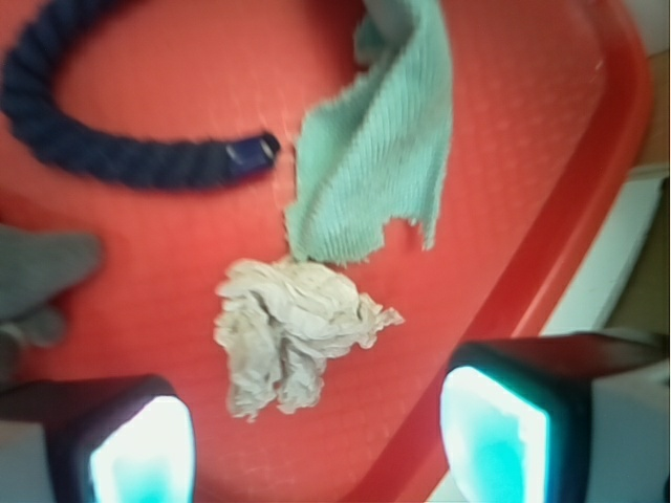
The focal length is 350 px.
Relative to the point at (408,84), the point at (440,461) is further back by 3.9 cm.
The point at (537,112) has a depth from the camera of 13.7 cm.
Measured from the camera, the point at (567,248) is 12.7 cm away.
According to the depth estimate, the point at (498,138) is 13.6 cm from the camera.
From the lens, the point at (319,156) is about 12.0 cm away.
